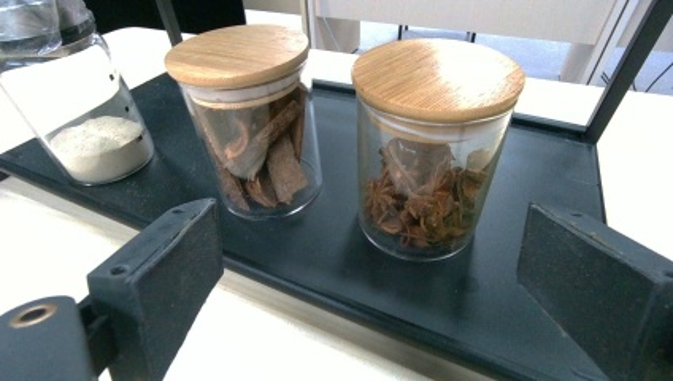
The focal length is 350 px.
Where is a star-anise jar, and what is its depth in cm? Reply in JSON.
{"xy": [440, 86], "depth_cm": 12.9}
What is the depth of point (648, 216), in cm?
20.7
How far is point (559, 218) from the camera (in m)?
0.085
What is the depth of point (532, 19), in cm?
127.0
